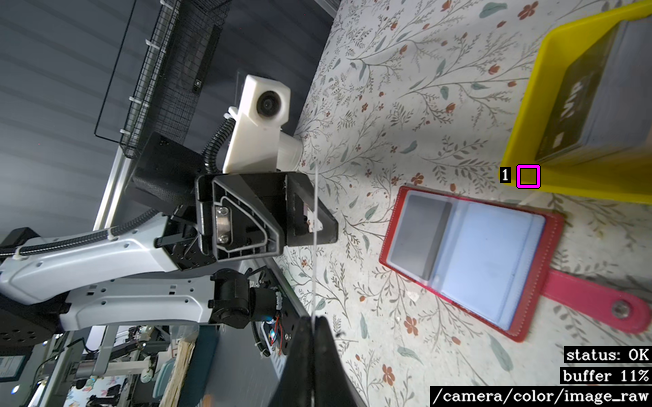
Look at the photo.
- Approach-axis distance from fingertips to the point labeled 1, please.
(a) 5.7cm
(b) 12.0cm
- (b)
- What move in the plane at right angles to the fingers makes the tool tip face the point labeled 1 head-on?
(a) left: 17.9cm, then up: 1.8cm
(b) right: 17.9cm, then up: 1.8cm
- (b)
